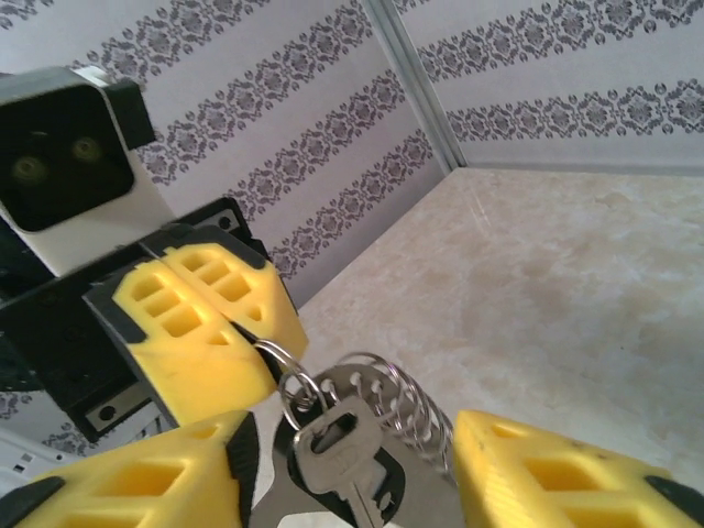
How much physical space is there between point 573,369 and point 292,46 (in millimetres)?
657

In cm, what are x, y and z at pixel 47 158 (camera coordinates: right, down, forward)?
(-10.0, -3.6, 14.1)

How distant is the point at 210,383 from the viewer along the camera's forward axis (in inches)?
4.75

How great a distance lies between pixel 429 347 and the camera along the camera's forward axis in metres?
0.548

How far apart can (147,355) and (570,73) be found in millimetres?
678

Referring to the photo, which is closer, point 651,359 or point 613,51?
point 651,359

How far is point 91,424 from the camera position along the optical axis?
166mm

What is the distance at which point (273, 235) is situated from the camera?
0.799 metres

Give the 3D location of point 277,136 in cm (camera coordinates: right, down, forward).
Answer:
(-13.1, -23.2, 76.2)

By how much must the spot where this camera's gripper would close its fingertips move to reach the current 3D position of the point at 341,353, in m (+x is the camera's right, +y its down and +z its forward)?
(-0.016, 0.089, 0.539)

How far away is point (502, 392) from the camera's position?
0.442 meters

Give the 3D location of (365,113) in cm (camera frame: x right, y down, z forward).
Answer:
(2.6, -29.7, 82.9)

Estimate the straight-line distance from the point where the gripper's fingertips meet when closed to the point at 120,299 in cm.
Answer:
9.0

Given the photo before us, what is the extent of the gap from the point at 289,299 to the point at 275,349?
0.093 feet

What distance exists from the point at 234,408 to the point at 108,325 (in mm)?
46

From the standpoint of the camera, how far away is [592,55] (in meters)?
0.564

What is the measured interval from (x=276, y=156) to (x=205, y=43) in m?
0.206

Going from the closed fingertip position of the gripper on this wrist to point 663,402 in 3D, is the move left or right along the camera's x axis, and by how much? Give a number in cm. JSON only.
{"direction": "right", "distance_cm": 25.7}

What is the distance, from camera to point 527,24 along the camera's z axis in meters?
0.605

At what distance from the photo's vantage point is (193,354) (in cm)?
11.8

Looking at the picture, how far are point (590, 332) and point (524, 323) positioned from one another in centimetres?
7.2

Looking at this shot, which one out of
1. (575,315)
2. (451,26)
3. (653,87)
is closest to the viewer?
(575,315)

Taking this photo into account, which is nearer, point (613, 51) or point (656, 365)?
point (656, 365)

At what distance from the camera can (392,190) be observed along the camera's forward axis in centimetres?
89.7

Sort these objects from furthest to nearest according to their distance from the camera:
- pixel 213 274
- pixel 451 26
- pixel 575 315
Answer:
pixel 451 26
pixel 575 315
pixel 213 274

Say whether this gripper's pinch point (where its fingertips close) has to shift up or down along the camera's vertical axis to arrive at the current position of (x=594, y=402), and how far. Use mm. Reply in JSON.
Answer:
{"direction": "down", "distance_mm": 84}
